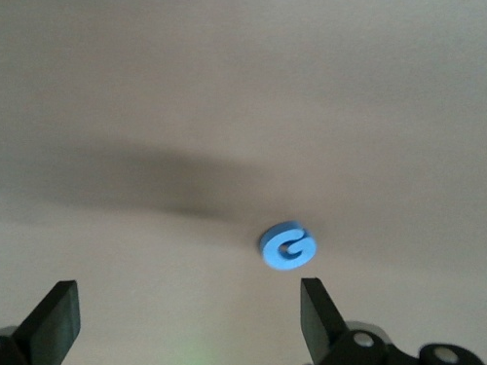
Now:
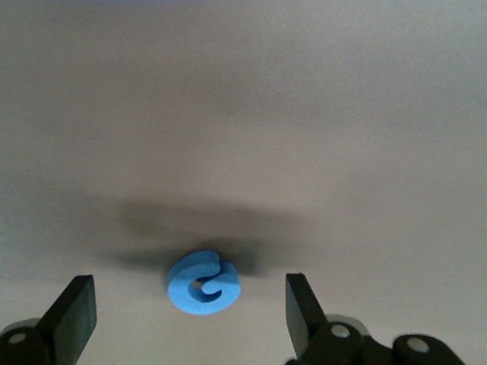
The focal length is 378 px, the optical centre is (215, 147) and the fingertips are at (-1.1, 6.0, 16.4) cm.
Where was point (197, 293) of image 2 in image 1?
[283, 253]
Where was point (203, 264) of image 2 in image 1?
[291, 230]
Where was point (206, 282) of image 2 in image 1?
[292, 244]
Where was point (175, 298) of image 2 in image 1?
[268, 257]
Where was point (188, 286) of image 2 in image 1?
[277, 248]
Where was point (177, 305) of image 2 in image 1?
[268, 263]
